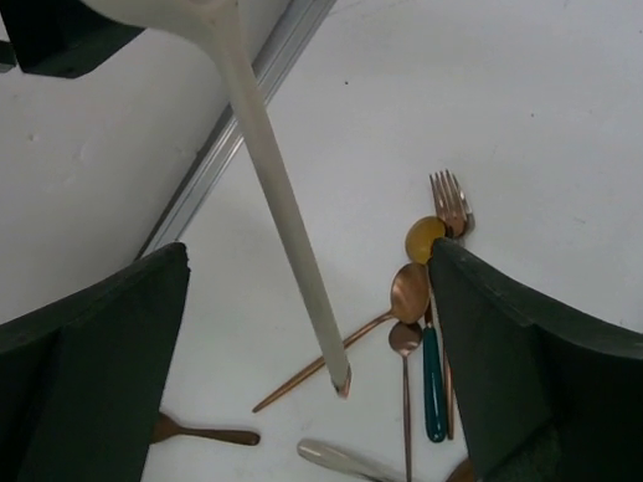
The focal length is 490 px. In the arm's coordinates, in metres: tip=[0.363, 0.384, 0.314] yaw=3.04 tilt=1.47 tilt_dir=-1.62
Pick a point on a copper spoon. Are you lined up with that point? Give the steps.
Copper spoon: pixel (411, 282)
Where the gripper would land if lowered straight down: (511, 398)
Gap right in the picture ≈ -0.058 m
Gap up in the picture ≈ 0.094 m
Picture right, in the arm's axes = (cos(yaw), sin(yaw)) = (cos(3.04), sin(3.04)) = (-0.995, 0.101)
Picture up, in the arm's axes = (-sin(yaw), cos(yaw)) = (-0.101, -0.995)
Move = gap right × picture right + gap up × picture up = -0.058 × (-0.995, 0.101) + 0.094 × (-0.101, -0.995) = (0.048, -0.099) m
Target = tip + move = (0.363, 0.384) + (0.048, -0.099) = (0.411, 0.285) m
Length of the move = √(0.048² + (-0.099)²) = 0.110 m
Lined up (within 0.02 m)? 0.110 ≥ 0.02, so no
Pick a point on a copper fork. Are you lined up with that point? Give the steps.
Copper fork: pixel (452, 208)
Where the gripper would land if lowered straight down: (511, 398)
Gap right in the picture ≈ -0.015 m
Gap up in the picture ≈ 0.156 m
Picture right, in the arm's axes = (cos(yaw), sin(yaw)) = (cos(3.04), sin(3.04)) = (-0.995, 0.101)
Picture up, in the arm's axes = (-sin(yaw), cos(yaw)) = (-0.101, -0.995)
Move = gap right × picture right + gap up × picture up = -0.015 × (-0.995, 0.101) + 0.156 × (-0.101, -0.995) = (-0.001, -0.157) m
Target = tip + move = (0.363, 0.384) + (-0.001, -0.157) = (0.362, 0.227) m
Length of the move = √((-0.001)² + (-0.157)²) = 0.157 m
Lined up (within 0.02 m)? 0.157 ≥ 0.02, so no
